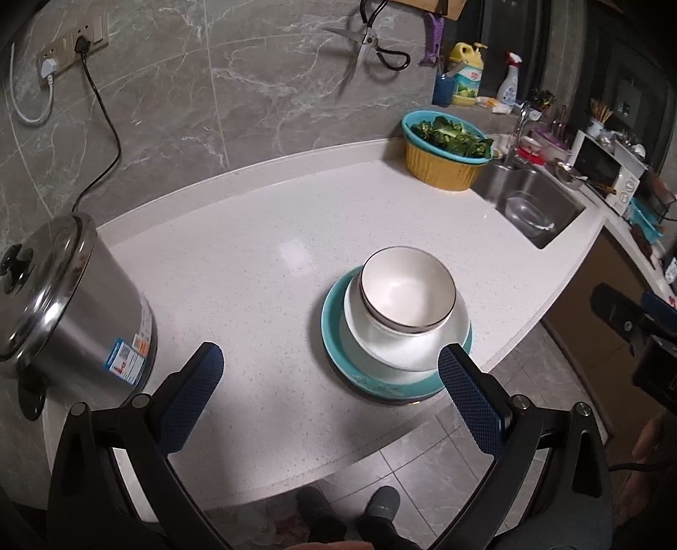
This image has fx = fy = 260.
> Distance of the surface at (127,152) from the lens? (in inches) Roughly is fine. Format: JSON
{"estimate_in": 12}
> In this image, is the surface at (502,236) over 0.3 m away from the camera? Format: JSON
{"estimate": true}
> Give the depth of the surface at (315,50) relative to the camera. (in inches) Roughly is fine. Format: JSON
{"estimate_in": 14}
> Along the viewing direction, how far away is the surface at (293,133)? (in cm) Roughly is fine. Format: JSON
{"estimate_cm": 48}
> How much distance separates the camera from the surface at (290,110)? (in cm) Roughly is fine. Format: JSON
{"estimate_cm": 44}
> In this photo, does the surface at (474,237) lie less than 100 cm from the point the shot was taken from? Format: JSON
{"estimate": true}
